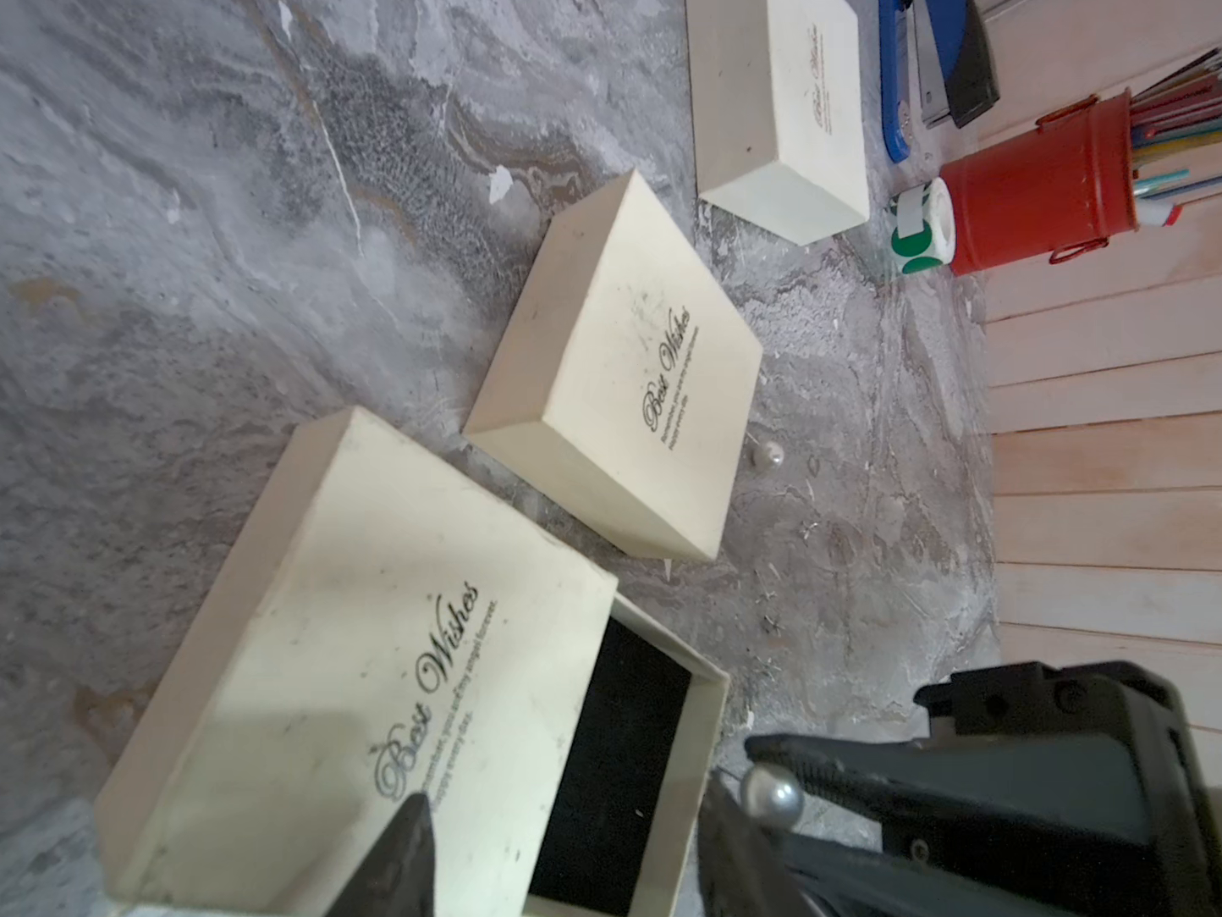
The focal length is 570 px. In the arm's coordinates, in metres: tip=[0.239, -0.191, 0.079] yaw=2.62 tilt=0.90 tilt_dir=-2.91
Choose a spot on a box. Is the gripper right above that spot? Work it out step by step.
Box: at (612, 406)
Going straight down, the gripper lands at: (472, 762)
Offset right in the image ≈ 0.038 m
Offset up in the image ≈ 0.074 m
Image right, in the arm's axes = (cos(yaw), sin(yaw)) = (cos(2.62), sin(2.62)) = (-0.867, 0.498)
Image up, in the arm's axes = (-sin(yaw), cos(yaw)) = (-0.498, -0.867)
Move = offset right · image right + offset up · image up = 0.038 · (-0.867, 0.498) + 0.074 · (-0.498, -0.867) = (-0.070, -0.045) m
Target = tip + move = (0.239, -0.191) + (-0.070, -0.045) = (0.169, -0.236) m
Length of the move = √((-0.070)² + (-0.045)²) = 0.083 m
Lined up (within 0.02 m)? 0.083 ≥ 0.02, so no
